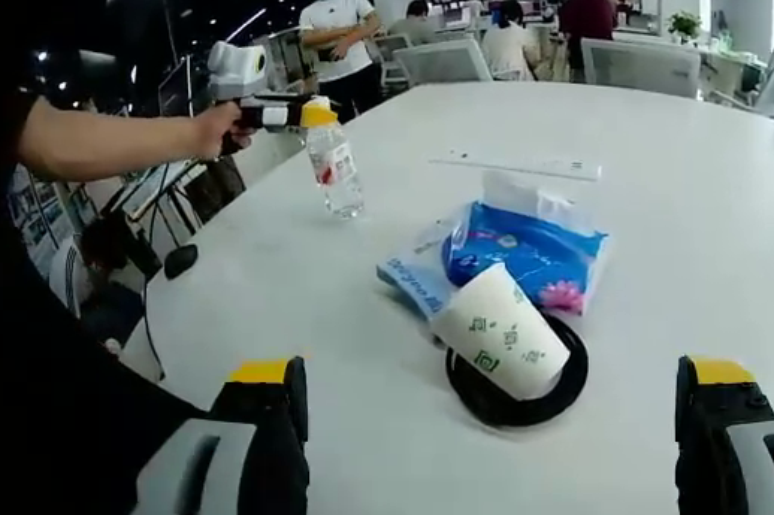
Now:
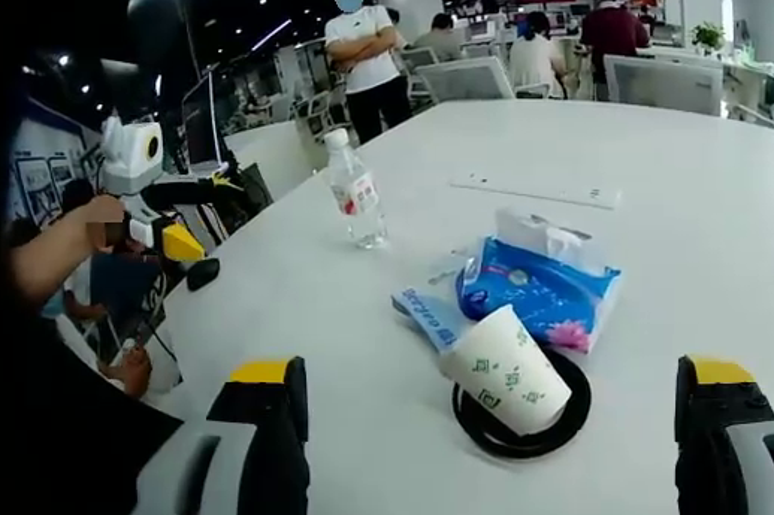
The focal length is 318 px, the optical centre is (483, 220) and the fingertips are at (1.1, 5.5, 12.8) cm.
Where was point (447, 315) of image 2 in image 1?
[434, 284]
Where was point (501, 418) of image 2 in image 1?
[498, 383]
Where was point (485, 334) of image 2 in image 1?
[481, 292]
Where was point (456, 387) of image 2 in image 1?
[449, 352]
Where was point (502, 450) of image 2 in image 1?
[499, 418]
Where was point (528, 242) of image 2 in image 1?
[516, 204]
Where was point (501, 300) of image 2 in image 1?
[491, 262]
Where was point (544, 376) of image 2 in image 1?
[543, 335]
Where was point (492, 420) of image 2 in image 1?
[488, 385]
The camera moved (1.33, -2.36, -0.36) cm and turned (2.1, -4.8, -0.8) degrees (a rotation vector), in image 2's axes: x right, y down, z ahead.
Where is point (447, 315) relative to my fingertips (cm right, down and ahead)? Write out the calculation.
Match in image 1: (434, 284)
Lens distortion: too large to triangulate
Depth by eye ≈ 31.2 cm
Right of the camera ≈ -3.7 cm
Down from the camera ≈ 9.8 cm
Offset = (right, down, depth) - fingertips = (-3.7, 9.8, 31.2) - (1.1, 5.5, 12.8) = (-4.8, 4.3, 18.4) cm
Between the fingers? no
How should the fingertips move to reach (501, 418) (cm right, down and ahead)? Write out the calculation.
Match in image 1: (498, 383)
Lens distortion: large, but it mostly cancels out here
Without the rotation = (498, 383) rotated by (-2.1, 4.8, 0.8) degrees = (523, 400)
Disparity in x = 523 - 501 = 22 px
Pixels from centre = 523 - 483 = 40 px
Depth = (focal length · move right - pixels from centre · move ahead) / disparity = (318 · 1.33 - 40 · (-0.36)) / 22 = (422.94 - (-14.4)) / 22 = 437.34 / 22 = 19.9 cm
Right of the camera ≈ 1.3 cm
Down from the camera ≈ 14.5 cm
Offset = (right, down, depth) - fingertips = (1.3, 14.5, 19.9) - (1.1, 5.5, 12.8) = (0.2, 9.0, 7.1) cm
Between the fingers? no
